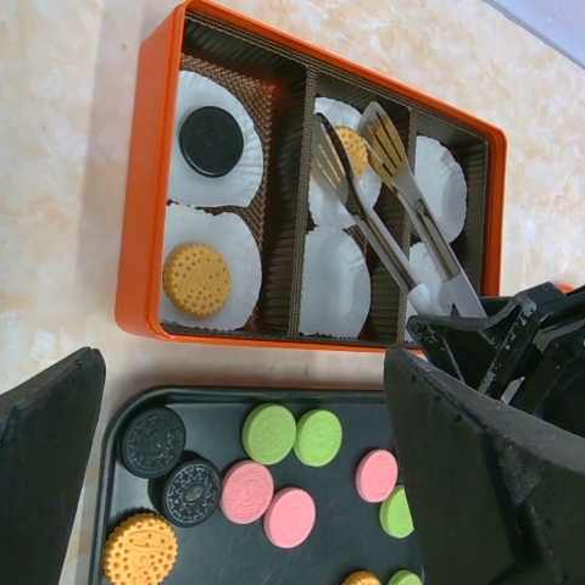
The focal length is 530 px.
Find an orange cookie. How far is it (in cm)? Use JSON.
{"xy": [140, 547], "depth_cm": 33.2}
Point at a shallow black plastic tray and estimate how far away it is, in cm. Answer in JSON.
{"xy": [227, 551], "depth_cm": 37.8}
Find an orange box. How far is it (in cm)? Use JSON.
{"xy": [201, 27], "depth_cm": 32.8}
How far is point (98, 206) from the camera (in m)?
0.33
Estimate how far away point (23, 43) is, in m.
0.31
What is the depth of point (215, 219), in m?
0.36
